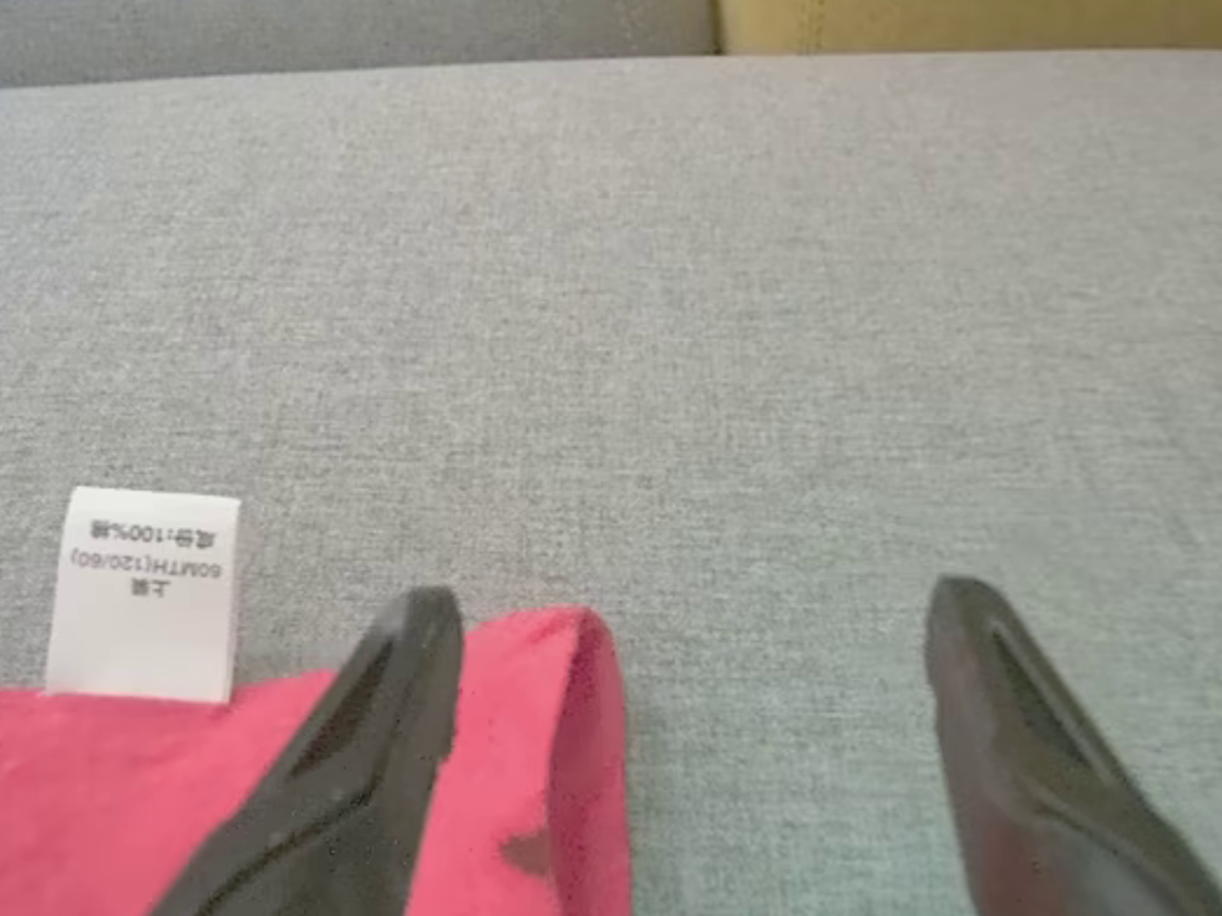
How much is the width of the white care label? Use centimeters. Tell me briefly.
Somewhere near 3.1cm.
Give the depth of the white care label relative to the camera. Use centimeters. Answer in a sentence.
The depth is 18.7cm.
